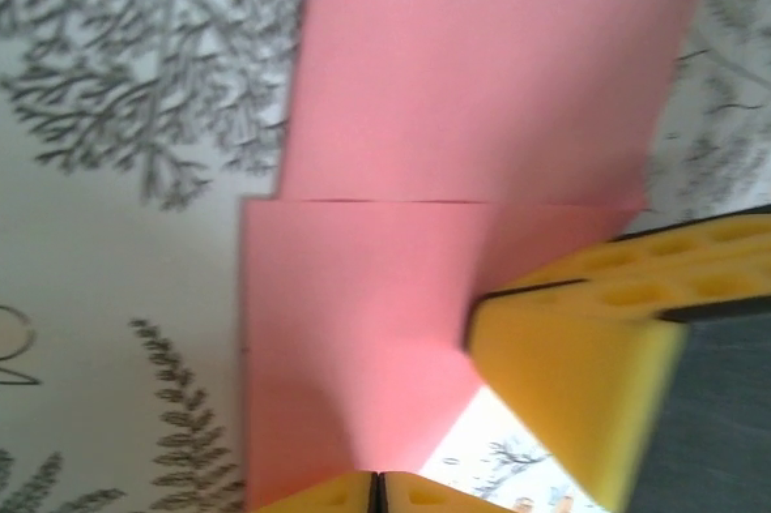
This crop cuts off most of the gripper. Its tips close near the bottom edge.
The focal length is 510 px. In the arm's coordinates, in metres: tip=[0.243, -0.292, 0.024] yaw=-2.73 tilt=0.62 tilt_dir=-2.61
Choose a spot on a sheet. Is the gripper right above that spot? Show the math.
Sheet: at (469, 112)
Spot straight below the gripper: (350, 465)
Offset right in the picture ~ 0.026 m
Offset up in the picture ~ 0.065 m
Picture right, in the arm's axes = (cos(yaw), sin(yaw)) = (cos(-2.73), sin(-2.73)) = (-0.916, -0.400)
Picture up, in the arm's axes = (-sin(yaw), cos(yaw)) = (0.400, -0.916)
Move = offset right * picture right + offset up * picture up = 0.026 * (-0.916, -0.400) + 0.065 * (0.400, -0.916) = (0.002, -0.070) m
Target = tip + move = (0.243, -0.292) + (0.002, -0.070) = (0.245, -0.362) m
Distance to move = sqrt(0.002**2 + (-0.070)**2) = 0.070 m
Lined up (within 0.02 m)? 0.070 >= 0.02, so no
